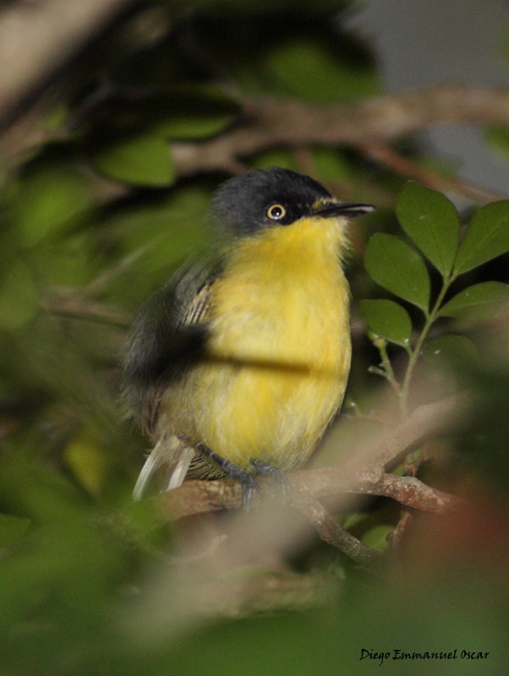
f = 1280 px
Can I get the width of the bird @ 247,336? around 4.5 cm
